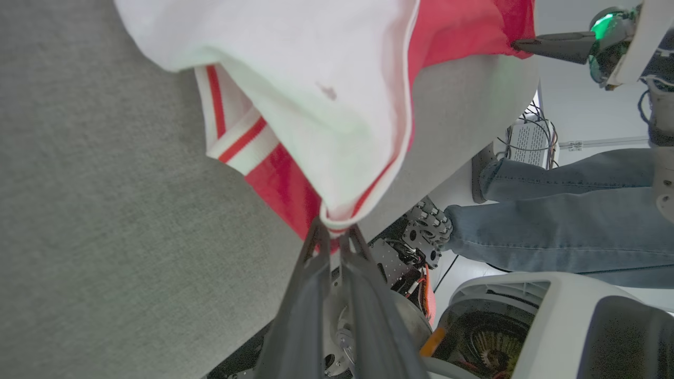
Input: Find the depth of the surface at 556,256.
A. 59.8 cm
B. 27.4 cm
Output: A
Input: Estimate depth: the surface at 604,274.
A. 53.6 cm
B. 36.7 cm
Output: A
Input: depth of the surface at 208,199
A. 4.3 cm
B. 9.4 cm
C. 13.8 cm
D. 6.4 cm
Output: C
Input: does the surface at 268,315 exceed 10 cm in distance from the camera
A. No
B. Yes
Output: B
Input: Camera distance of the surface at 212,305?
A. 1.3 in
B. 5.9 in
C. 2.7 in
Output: B
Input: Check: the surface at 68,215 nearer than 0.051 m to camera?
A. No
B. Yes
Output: A
